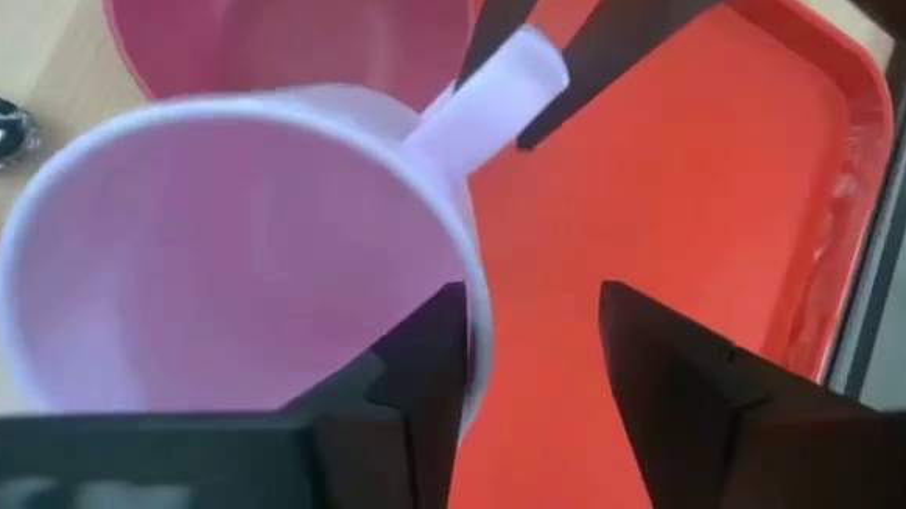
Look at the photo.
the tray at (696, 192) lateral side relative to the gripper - Right
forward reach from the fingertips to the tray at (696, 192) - 25.8 centimeters
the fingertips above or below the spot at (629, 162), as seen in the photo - Below
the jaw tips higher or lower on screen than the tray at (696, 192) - Lower
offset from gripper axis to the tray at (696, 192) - 14.0 centimeters to the right / 5.3 centimeters down
